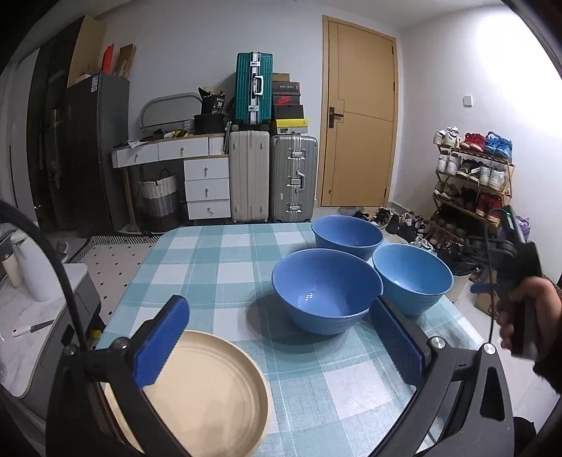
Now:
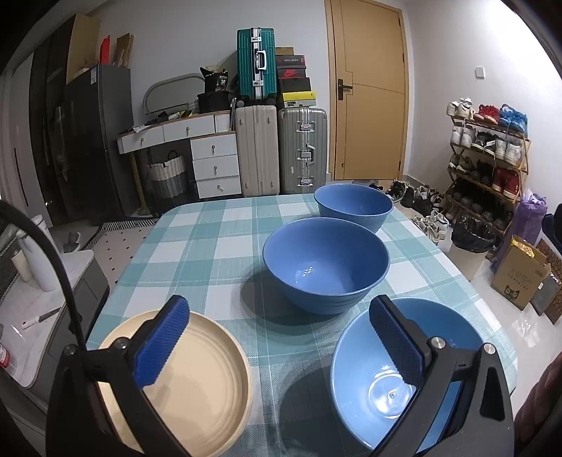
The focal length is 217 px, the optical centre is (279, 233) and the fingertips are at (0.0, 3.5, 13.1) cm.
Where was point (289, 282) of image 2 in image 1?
[295, 305]
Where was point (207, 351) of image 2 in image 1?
[221, 369]
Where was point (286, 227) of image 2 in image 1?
[291, 257]
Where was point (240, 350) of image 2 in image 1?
[256, 366]
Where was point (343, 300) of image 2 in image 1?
[342, 321]
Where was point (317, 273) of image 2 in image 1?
[317, 298]
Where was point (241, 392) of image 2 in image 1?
[259, 404]
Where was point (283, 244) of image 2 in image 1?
[288, 272]
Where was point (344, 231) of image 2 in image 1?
[342, 262]
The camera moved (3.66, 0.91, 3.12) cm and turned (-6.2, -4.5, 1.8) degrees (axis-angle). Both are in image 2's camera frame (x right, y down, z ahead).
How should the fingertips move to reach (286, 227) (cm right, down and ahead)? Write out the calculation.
Same point in image 1: (291, 257)
Lens distortion: small
Without the rotation = (291, 257) rotated by (6.2, 4.5, -1.8) degrees = (308, 233)
Parallax in x = 308 − 286 = 22 px
Pixels from centre = 308 − 279 = 29 px
Depth = (focal length × move right − pixels from centre × move ahead) / parallax = (217 × 3.66 − 29 × 3.12) / 22 = (794.22 − 90.48) / 22 = 703.74 / 22 = 32.0 cm
Right of the camera = (x − centre x) × depth / focal length = (286 − 279) × 32.0 / 217 = 1.0 cm
Down from the camera = (y − centre y) × depth / focal length = (227 − 233) × 32.0 / 217 = -0.9 cm
From the fingertips = (right, down, depth) − fingertips = (1.0, -0.9, 32.0) − (0.0, 3.5, 13.1) = (1.0, -4.4, 18.9) cm
Would closing now pinch that exact spot? no
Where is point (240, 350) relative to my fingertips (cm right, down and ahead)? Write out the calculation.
Same point in image 1: (256, 366)
Lens distortion: large, but it has little effect on this depth
Without the rotation = (256, 366) rotated by (6.2, 4.5, -1.8) degrees = (278, 335)
Parallax in x = 278 − 240 = 38 px
Pixels from centre = 278 − 279 = -1 px
Depth = (focal length × move right − pixels from centre × move ahead) / parallax = (217 × 3.66 − (-1) × 3.12) / 38 = (794.22 − (-3.12)) / 38 = 797.34 / 38 = 21.0 cm
Right of the camera ≈ -4.3 cm
Down from the camera ≈ 12.9 cm
From the fingertips = (right, down, depth) − fingertips = (-4.3, 12.9, 21.0) − (0.0, 3.5, 13.1) = (-4.3, 9.4, 7.9) cm
Would closing now pinch that exact spot? no
